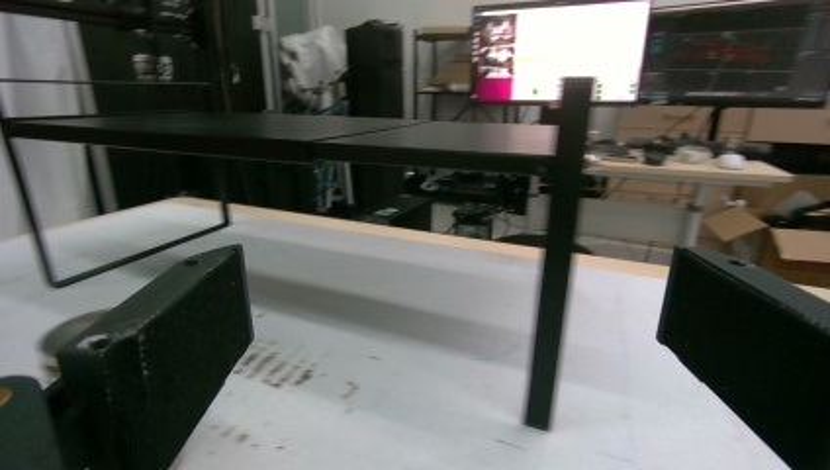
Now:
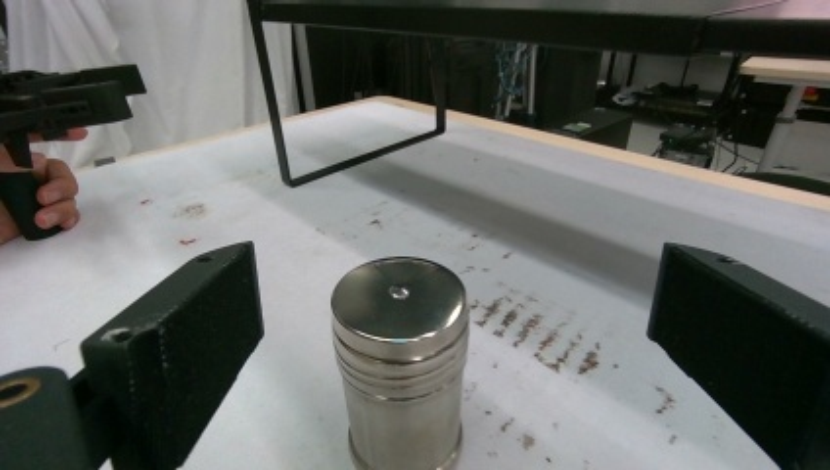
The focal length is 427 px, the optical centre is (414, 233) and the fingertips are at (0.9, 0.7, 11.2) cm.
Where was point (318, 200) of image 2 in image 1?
[84, 297]
